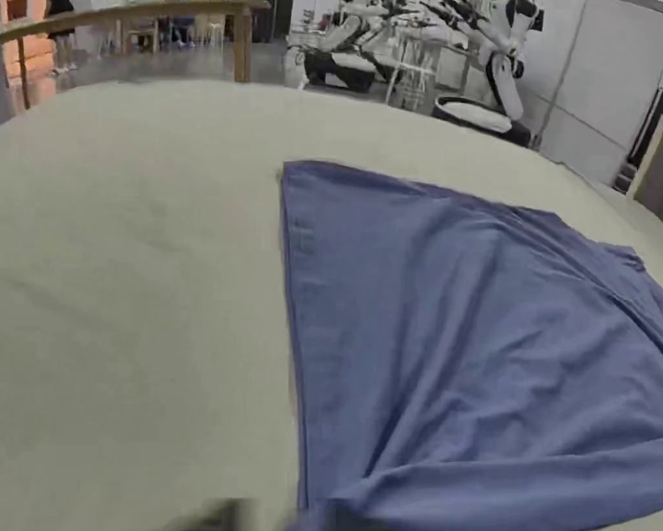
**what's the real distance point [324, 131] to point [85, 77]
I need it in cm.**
My estimate is 488 cm.

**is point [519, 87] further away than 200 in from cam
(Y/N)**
N

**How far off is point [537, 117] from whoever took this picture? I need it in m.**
Around 3.13 m.

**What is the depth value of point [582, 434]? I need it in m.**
Looks like 0.22 m.

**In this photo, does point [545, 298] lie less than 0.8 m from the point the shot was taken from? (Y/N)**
Y

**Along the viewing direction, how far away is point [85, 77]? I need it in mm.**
3723 mm or so.

